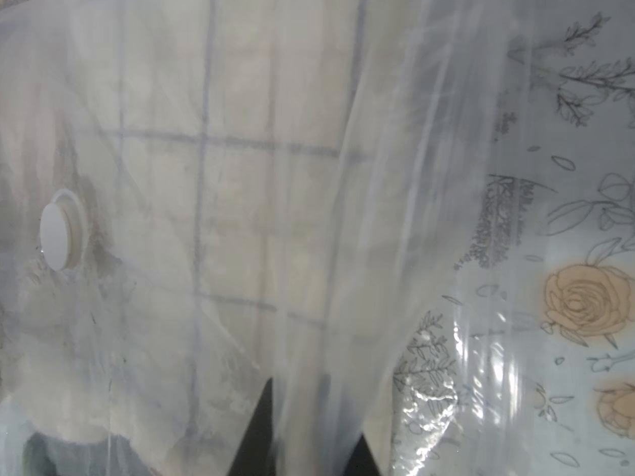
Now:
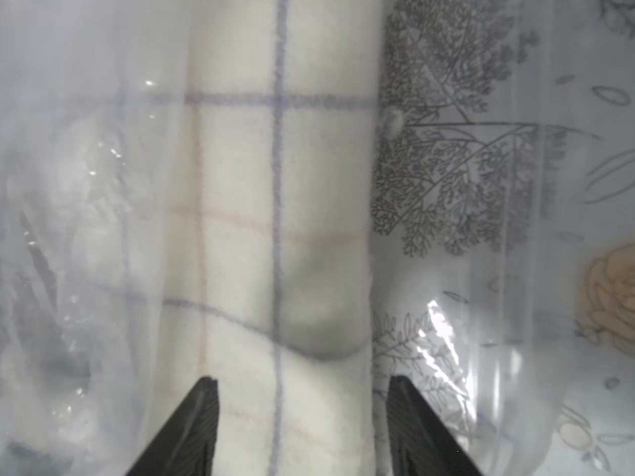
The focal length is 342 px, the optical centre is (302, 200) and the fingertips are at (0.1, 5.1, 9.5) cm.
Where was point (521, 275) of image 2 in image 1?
[500, 284]
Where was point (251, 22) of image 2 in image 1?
[327, 100]
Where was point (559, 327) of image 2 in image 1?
[526, 322]
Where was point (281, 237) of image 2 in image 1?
[338, 251]
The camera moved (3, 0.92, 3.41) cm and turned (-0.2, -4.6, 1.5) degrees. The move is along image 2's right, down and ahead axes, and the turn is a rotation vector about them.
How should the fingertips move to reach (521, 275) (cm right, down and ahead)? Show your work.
Match in image 1: (500, 284)
Lens distortion: small
Without the rotation = (500, 284) rotated by (0.2, 4.6, -1.5) degrees = (541, 281)
Shift in x = 541 - 521 = 20 px
Pixels from centre = 541 - 302 = 239 px
Depth = (focal length * move right - pixels from centre * move ahead) / shift = (342 * 3 - 239 * 3.41) / 20 = (1026 - 814.99) / 20 = 211.01 / 20 = 10.6 cm
Right of the camera ≈ 6.8 cm
Down from the camera ≈ 2.2 cm
From the fingertips = (right, down, depth) - fingertips = (6.8, 2.2, 10.6) - (0.1, 5.1, 9.5) = (6.7, -2.9, 1.1) cm
Between the fingers? no
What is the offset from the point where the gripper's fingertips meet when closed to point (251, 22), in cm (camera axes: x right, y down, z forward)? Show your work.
Match in image 1: (327, 100)
Lens distortion: small
Without the rotation = (327, 100) rotated by (0.2, 4.6, -1.5) degrees = (352, 97)
Shift in x = 352 - 251 = 101 px
Pixels from centre = 352 - 302 = 50 px
Depth = (focal length * move right - pixels from centre * move ahead) / shift = (342 * 3 - 50 * 3.41) / 101 = (1026 - 170.5) / 101 = 855.5 / 101 = 8.5 cm
Right of the camera ≈ -1.3 cm
Down from the camera ≈ -4.1 cm
From the fingertips = (right, down, depth) - fingertips = (-1.3, -4.1, 8.5) - (0.1, 5.1, 9.5) = (-1.4, -9.2, -1.0) cm
Between the fingers? no
